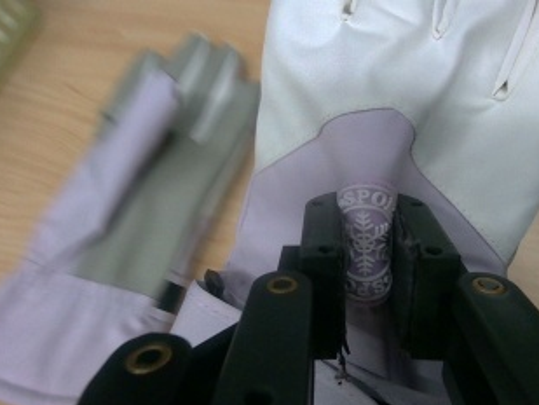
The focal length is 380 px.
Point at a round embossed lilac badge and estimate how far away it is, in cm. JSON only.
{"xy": [365, 198], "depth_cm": 8.9}
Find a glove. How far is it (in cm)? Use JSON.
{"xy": [428, 95], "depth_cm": 9.9}
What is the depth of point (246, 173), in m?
0.25
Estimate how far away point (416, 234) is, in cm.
7.7
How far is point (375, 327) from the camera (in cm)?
8.5
